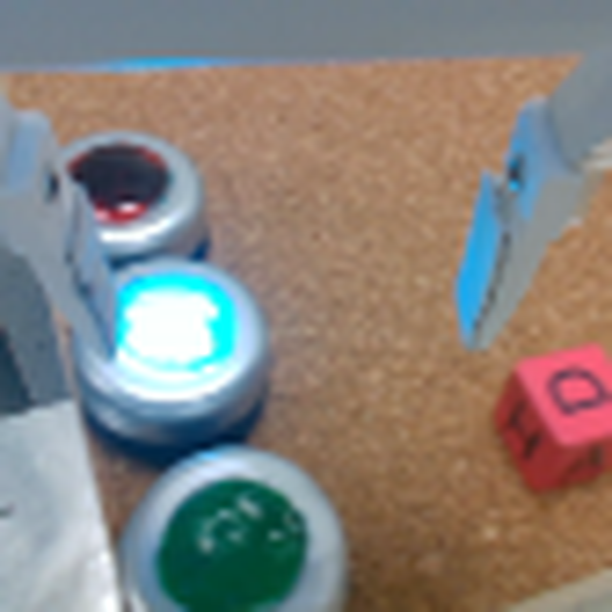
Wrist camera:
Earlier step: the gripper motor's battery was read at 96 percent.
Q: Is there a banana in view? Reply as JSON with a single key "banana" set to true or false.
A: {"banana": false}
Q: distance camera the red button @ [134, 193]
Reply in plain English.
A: That's 0.298m.
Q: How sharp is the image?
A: Blurry and low-resolution
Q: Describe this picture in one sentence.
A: Two gripper fingers reach over a speckled brown surface with three round silver-rimmed buttons, red, glowing blue and green, and a pinkish-red lettered cube.
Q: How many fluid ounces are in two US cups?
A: Two US cups hold 16 US fluid ounces.
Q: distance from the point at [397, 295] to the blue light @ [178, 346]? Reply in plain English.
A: Roughly 0.112m.
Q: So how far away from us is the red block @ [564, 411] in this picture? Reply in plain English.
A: Close to 0.262m.
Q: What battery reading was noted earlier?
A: 96 percent
